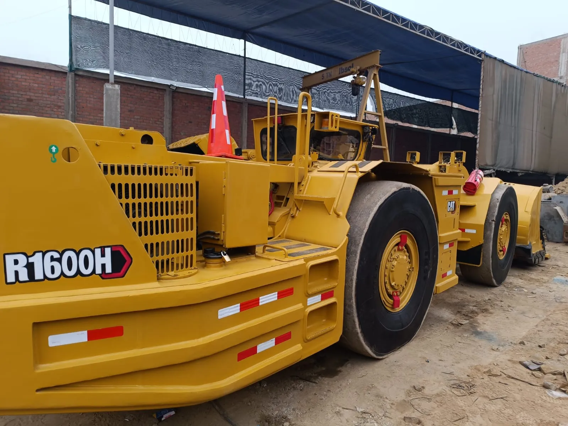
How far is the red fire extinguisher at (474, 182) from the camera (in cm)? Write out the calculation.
Edges: (479, 169), (466, 194)
True size ~ 36.7 cm
Size in the image = sqrt((479 - 466)**2 + (194 - 169)**2) = 28 px
Focal length ~ 400 px
Depth = focal length * true size / size in the image = 400 * 36.7 / 28 = 524.3 cm
